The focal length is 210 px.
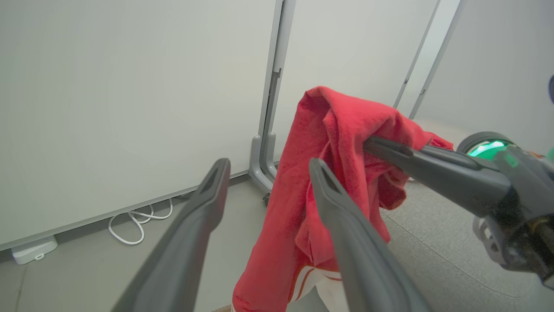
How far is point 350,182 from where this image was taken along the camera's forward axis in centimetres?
11.5

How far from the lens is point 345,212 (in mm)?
71

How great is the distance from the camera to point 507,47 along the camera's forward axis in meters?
0.918

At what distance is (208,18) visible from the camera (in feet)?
1.741

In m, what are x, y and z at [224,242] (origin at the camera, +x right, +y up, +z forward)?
(-0.170, -0.296, 0.671)

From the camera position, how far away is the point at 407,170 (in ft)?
0.410

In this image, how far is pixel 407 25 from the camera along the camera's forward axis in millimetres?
1037

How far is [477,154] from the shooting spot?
157mm

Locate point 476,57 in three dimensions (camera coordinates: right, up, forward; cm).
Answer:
(101.3, 47.1, 102.4)

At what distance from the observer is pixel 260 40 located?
0.649m

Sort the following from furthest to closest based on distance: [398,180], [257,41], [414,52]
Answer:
[414,52], [257,41], [398,180]

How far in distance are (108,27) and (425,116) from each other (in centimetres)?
153.0

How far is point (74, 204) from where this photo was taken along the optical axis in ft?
1.749

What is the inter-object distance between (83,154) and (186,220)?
0.620 metres

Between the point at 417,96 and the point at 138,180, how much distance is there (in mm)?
1517

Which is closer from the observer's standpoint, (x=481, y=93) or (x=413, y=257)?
(x=413, y=257)

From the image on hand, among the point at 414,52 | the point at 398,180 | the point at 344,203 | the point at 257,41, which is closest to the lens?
the point at 344,203

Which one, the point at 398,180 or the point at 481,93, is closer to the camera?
the point at 398,180

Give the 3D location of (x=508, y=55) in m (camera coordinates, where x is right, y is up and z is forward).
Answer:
(1.080, 0.443, 0.920)

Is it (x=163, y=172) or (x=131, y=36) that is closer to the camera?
(x=131, y=36)

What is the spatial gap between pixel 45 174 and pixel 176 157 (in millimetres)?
303

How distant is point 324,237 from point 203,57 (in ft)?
1.928

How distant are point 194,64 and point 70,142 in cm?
34.9
